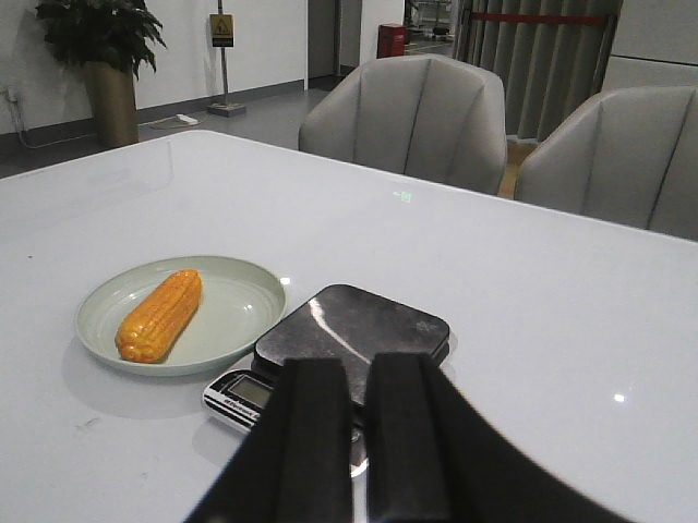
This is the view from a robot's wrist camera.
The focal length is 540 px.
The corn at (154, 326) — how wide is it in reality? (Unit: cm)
about 4.5 centimetres

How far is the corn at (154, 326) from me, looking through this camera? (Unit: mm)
about 466 millimetres

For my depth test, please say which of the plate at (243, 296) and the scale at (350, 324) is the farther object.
the plate

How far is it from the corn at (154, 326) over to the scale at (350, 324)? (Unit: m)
about 0.171 metres

